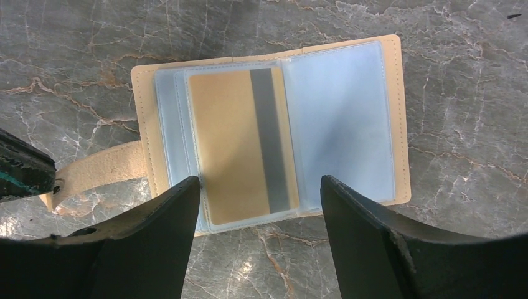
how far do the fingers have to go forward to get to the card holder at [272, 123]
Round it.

Still 3 centimeters.

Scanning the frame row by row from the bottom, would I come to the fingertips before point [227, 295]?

No.

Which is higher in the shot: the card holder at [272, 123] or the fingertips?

The card holder at [272, 123] is higher in the shot.

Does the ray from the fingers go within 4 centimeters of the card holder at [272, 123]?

yes

